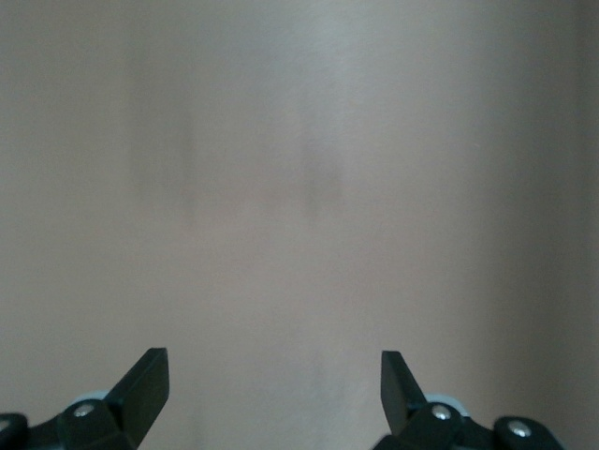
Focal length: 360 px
* **depth reading for the spot at [546, 250]:** 0.298 m
* **the spot at [94, 331] z distance from camera:** 0.287 m
* **which farther the spot at [412, 412] vs the spot at [465, 317]:** the spot at [465, 317]
* **distance from camera to the spot at [180, 72]:** 0.288 m
* **distance between the spot at [546, 250] and the spot at [180, 72]:** 0.333 m
* **the spot at [124, 207] camera distance:** 0.287 m
* **the spot at [489, 70] depth value:** 0.296 m
